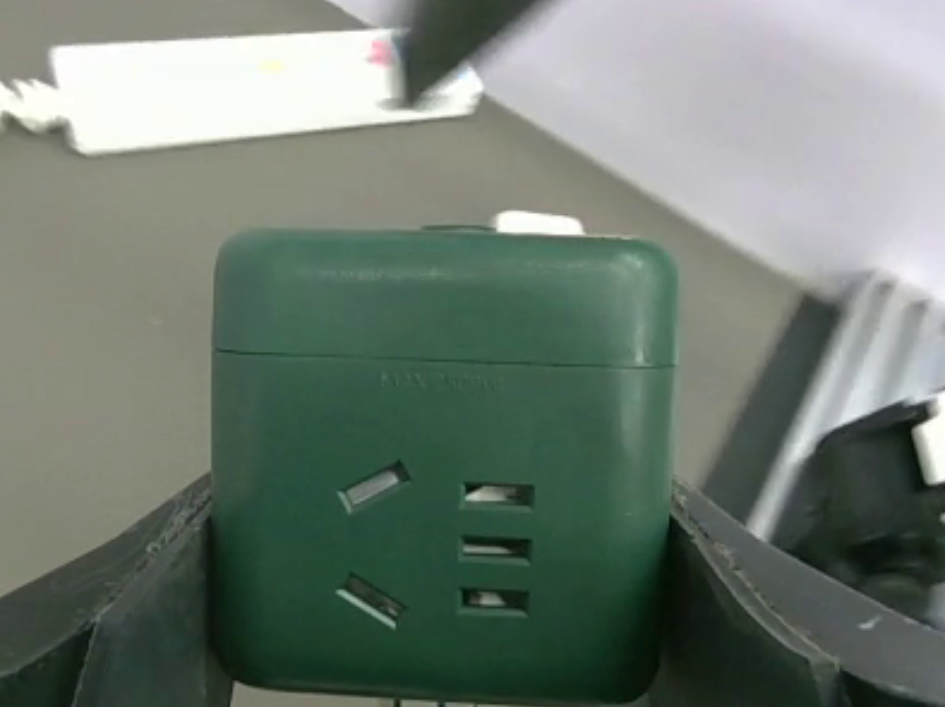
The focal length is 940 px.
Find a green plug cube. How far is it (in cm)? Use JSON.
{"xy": [444, 403], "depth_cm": 10.6}
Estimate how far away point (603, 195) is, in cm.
72.6
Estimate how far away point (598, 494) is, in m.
0.106
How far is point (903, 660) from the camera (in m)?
0.074
